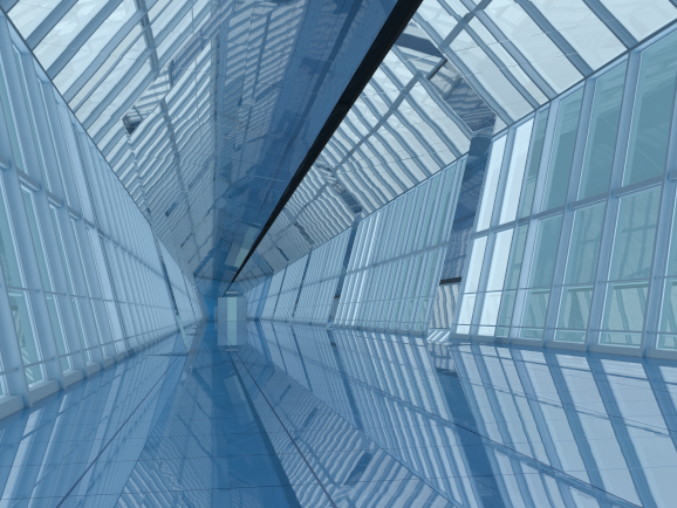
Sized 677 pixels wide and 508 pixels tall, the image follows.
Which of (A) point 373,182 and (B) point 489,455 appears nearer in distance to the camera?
(B) point 489,455

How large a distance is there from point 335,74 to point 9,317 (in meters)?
5.88

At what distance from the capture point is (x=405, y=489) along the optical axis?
14.1ft

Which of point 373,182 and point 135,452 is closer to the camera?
point 135,452

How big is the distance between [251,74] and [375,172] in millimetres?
12530

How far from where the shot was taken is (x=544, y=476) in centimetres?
449

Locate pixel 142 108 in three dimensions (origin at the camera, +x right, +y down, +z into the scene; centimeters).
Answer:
(-351, -253, 1779)

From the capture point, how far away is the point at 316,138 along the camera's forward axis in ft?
61.3

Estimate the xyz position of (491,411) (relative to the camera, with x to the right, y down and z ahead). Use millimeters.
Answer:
(1012, 982, 7216)

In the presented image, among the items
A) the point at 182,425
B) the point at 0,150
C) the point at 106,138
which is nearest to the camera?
the point at 182,425

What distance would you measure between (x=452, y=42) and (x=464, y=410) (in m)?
5.94

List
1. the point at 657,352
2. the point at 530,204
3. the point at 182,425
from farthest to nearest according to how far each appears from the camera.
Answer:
1. the point at 530,204
2. the point at 657,352
3. the point at 182,425

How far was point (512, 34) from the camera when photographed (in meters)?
12.4

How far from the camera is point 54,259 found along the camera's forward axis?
1266 centimetres

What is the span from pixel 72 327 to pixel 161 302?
656 centimetres

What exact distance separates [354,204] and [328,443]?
3003 centimetres

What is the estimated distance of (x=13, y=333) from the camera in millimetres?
8665

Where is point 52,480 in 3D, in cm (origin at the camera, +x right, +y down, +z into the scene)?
(-125, 93, 479)

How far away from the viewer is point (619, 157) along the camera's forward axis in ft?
51.5

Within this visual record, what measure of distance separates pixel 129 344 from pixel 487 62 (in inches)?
393

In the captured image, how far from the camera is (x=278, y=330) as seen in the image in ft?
133

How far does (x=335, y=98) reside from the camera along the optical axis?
1455 cm

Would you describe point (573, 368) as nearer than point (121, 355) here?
Yes
